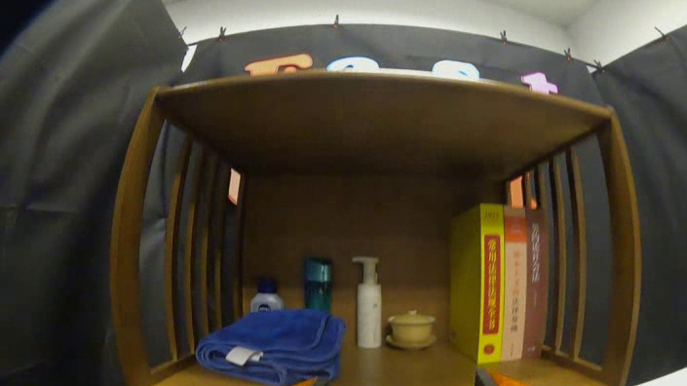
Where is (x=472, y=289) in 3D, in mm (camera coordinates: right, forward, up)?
(200, 447, -170)

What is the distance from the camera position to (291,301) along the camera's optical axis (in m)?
0.58

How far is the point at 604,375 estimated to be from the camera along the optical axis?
21.5 cm

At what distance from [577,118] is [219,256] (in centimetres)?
57.8

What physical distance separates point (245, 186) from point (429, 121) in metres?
0.41

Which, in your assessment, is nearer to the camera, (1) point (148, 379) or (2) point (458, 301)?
(1) point (148, 379)

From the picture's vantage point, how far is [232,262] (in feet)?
1.87

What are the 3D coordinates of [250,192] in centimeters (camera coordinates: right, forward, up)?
(-19.3, 65.0, 0.7)

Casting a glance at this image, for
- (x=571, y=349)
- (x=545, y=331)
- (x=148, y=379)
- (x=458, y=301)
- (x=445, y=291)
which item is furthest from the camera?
(x=445, y=291)

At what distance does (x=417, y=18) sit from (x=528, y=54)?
0.59 meters

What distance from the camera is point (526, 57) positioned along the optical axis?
1198mm

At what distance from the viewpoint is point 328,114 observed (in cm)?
38.7

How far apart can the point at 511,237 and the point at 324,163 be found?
0.35 meters

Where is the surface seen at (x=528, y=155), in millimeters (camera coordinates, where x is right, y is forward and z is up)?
(293, 456, 84)

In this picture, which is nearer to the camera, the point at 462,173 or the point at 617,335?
the point at 617,335

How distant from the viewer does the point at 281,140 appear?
47.4 cm

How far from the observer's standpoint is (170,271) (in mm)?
357

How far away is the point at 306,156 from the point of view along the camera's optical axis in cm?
54.4

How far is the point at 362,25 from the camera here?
128.2 centimetres

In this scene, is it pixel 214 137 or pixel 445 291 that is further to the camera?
pixel 445 291

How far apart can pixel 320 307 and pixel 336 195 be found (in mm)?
252

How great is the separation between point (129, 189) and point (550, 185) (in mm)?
569

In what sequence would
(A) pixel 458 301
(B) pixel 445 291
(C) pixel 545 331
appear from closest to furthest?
(C) pixel 545 331 → (A) pixel 458 301 → (B) pixel 445 291
